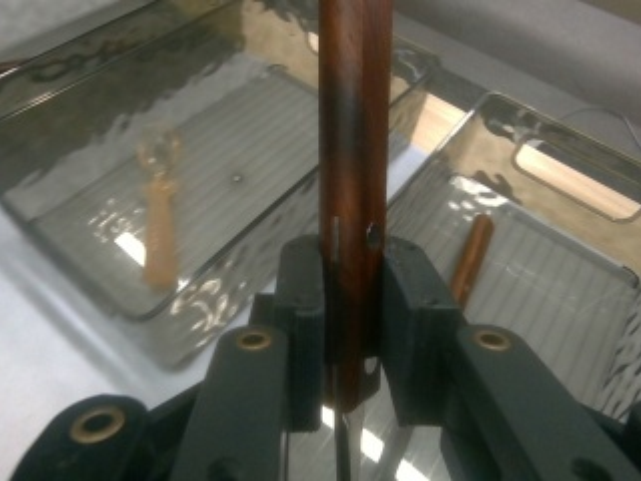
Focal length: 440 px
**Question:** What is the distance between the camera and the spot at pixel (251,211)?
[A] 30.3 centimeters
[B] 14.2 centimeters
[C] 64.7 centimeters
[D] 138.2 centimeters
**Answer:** [A]

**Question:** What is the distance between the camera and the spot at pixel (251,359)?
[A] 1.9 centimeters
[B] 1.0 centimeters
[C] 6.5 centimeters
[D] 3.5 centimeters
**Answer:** [C]

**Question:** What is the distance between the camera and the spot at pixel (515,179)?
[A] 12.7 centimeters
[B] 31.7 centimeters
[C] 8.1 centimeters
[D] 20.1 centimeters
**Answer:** [B]

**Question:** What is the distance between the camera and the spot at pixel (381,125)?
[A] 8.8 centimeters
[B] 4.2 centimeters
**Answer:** [A]

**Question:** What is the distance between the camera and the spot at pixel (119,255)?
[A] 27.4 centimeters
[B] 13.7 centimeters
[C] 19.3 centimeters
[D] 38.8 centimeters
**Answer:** [A]

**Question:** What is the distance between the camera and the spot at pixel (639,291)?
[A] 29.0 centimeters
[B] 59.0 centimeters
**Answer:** [A]

